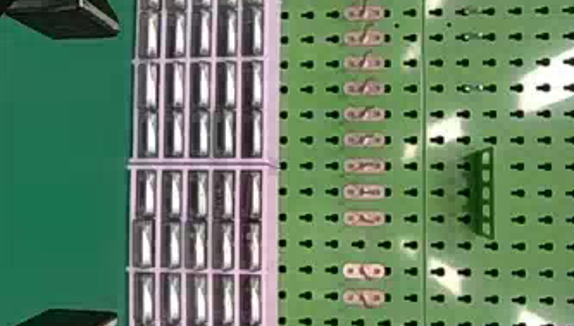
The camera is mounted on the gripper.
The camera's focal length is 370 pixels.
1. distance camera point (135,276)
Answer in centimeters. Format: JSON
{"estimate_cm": 58.4}
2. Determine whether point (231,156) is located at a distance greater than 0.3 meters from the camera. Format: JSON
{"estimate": true}
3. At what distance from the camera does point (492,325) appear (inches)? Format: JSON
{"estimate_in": 26.7}
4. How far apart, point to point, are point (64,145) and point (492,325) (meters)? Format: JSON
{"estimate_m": 0.766}
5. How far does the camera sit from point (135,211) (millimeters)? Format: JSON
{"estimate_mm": 589}
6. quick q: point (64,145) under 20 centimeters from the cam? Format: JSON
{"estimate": false}
